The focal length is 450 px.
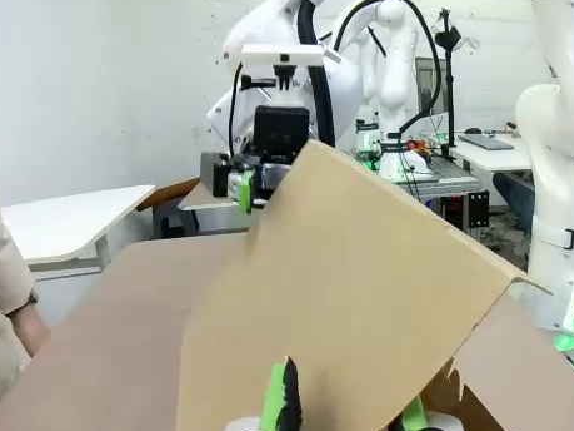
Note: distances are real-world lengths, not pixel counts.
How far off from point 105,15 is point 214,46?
797 mm

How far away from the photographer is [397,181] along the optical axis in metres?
1.701

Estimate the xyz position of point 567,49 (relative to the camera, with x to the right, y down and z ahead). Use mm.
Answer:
(387, -242, 522)

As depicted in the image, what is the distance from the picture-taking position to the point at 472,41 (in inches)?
117.41

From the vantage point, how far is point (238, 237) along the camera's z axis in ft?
2.615

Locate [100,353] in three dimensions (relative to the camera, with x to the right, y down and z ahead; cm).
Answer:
(-21.6, 15.4, 47.4)

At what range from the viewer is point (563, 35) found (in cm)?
51.9

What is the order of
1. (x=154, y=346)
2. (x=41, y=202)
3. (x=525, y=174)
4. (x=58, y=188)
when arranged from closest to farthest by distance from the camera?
(x=154, y=346) → (x=41, y=202) → (x=525, y=174) → (x=58, y=188)

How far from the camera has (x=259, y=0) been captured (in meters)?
2.918

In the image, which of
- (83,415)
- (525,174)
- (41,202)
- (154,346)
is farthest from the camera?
(525,174)

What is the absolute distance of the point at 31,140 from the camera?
6.132ft

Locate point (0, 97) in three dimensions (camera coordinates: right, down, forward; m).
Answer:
(-1.211, -0.520, 1.611)

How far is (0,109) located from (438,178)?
1831mm

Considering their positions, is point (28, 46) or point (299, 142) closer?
point (299, 142)

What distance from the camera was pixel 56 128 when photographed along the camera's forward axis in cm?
213.8

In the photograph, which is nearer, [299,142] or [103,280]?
[299,142]

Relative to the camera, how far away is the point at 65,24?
218.9 centimetres

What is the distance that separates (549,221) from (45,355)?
2.408 ft

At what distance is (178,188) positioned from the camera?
9.442 feet

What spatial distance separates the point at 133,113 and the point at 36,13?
49.23 inches

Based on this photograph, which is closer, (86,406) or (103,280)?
(86,406)

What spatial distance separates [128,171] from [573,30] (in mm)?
3013

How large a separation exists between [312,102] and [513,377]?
0.336 meters
